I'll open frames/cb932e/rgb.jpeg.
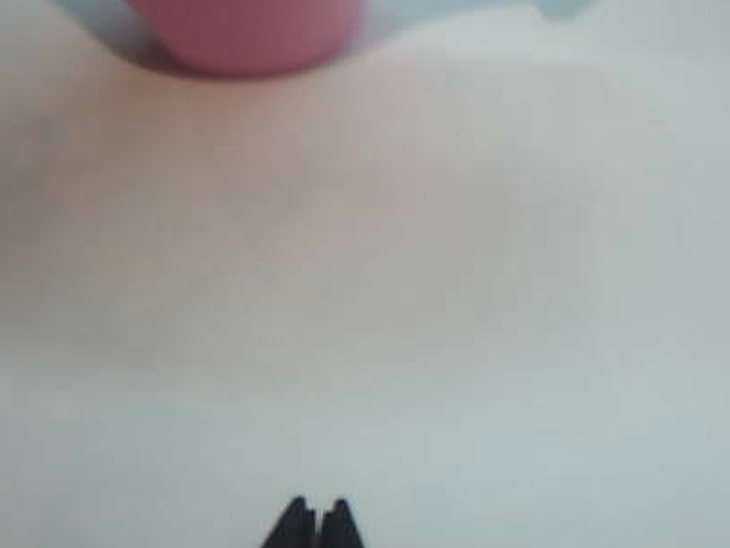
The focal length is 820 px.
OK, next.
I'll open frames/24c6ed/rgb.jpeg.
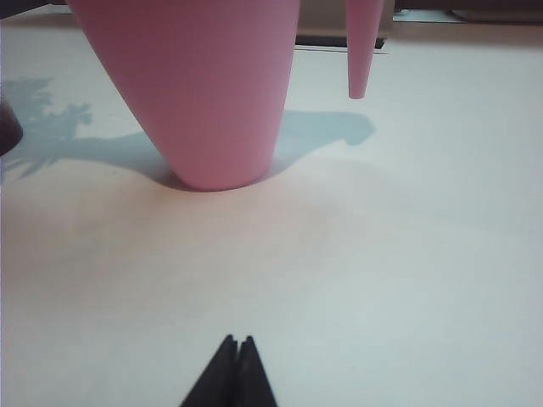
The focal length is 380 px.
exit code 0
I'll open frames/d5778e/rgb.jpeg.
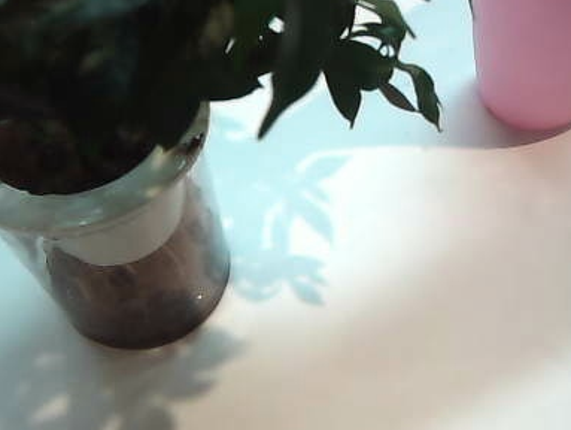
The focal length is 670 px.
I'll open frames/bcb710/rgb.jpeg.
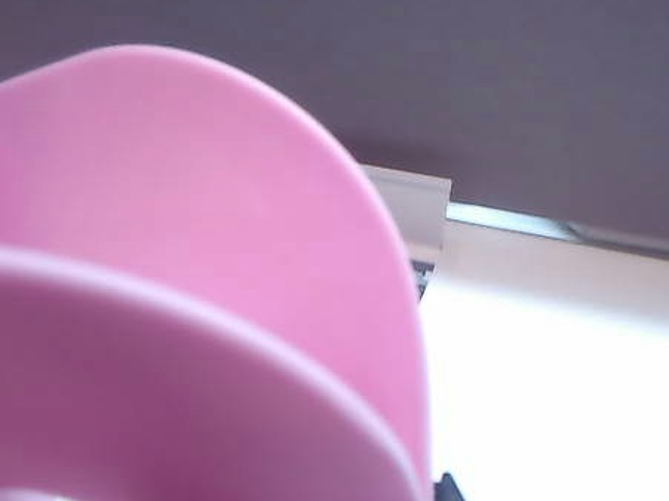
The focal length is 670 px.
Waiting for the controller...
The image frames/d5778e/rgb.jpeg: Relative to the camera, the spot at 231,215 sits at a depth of 0.413 m.
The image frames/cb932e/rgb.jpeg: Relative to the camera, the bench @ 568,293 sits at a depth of 0.217 m.
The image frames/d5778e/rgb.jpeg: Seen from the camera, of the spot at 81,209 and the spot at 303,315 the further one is the spot at 303,315.
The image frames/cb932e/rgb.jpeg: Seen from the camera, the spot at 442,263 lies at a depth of 0.231 m.
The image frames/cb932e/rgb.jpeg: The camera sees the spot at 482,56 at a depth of 0.290 m.
